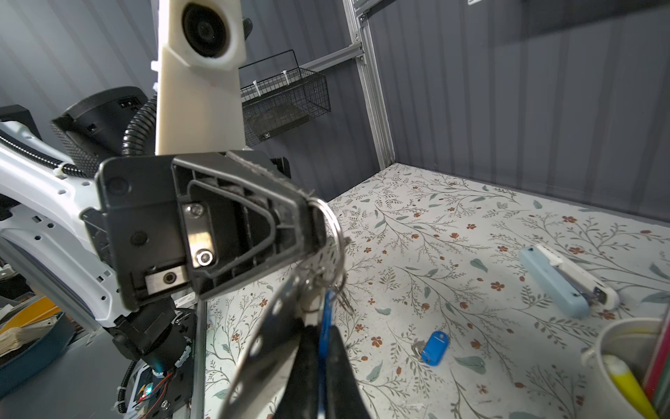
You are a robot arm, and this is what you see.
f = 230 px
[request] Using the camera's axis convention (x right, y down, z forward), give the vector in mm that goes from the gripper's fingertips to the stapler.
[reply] (315, 49, 196)
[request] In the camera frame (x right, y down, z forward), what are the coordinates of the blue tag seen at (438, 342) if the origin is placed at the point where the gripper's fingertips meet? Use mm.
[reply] (159, 126, 225)
